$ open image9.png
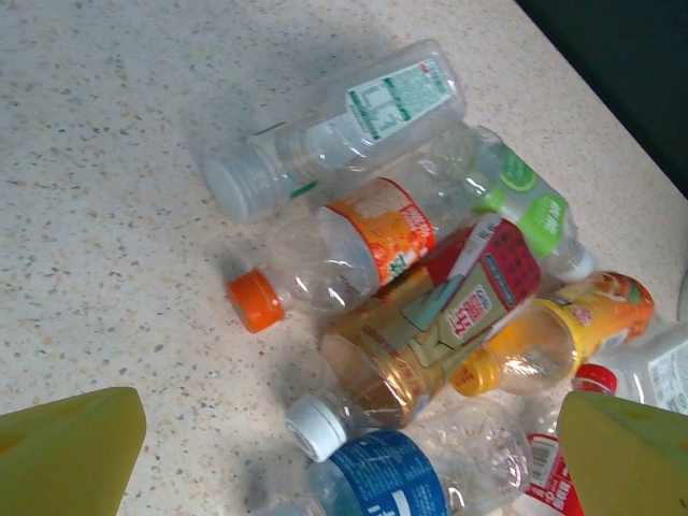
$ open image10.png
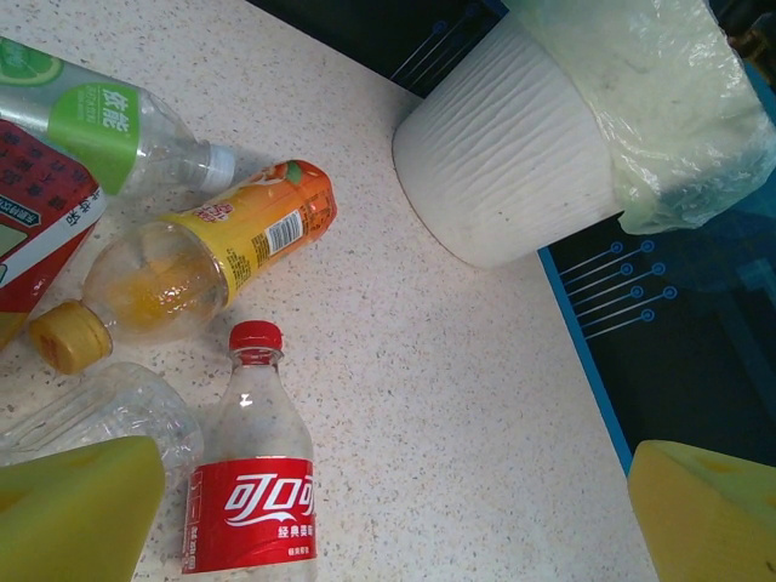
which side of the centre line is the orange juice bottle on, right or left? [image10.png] left
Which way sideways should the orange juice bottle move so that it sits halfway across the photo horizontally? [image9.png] left
